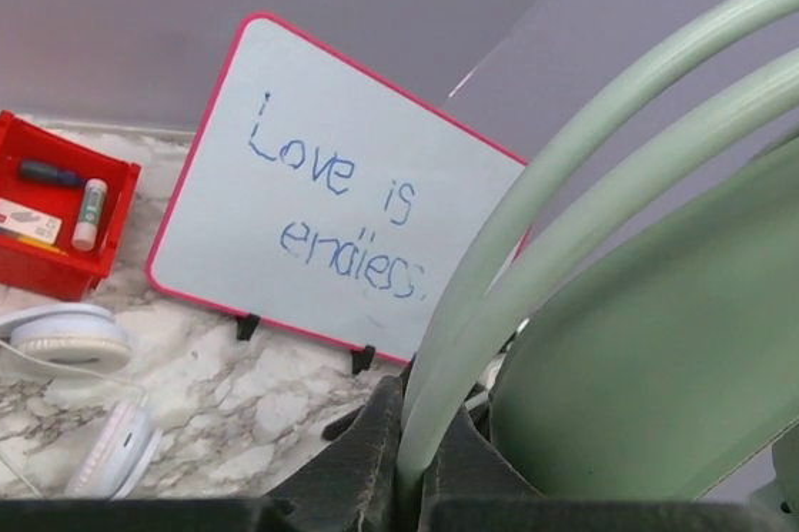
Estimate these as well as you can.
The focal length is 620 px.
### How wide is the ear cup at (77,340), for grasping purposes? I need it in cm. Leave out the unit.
4.5

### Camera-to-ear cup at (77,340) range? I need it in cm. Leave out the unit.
51.0

